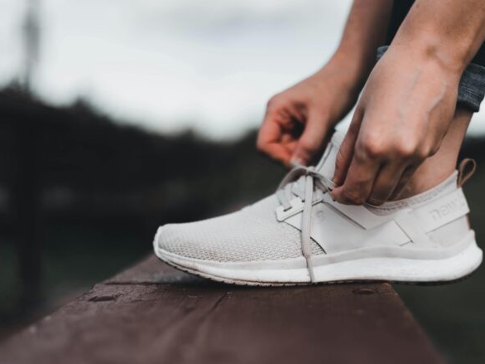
### Say how far pixel (367, 157) is from the white rubber sole at (340, 267).
A) 26.5 cm
B) 13.3 cm
C) 6.7 cm
D) 52.6 cm
B

### pixel (328, 210) vs pixel (391, 135), which is further away
A) pixel (328, 210)
B) pixel (391, 135)
A

### Is the distance from the camera to the white sneaker smaller than the distance from the camera to pixel (367, 157)?
A) No
B) Yes
A

### Say the depth of the white rubber sole.
A) 72.6 cm
B) 44.0 cm
A

### Pixel (410, 250) — depth?
A) 119.4 cm
B) 73.9 cm
B

### Pixel (391, 135) and the white sneaker at (332, 235): distance?
A) 7.5 cm
B) 14.3 cm
C) 3.9 cm
D) 2.1 cm
B

### Distance between pixel (328, 210) and pixel (410, 250) please
A) 15.5 cm
B) 7.7 cm
B

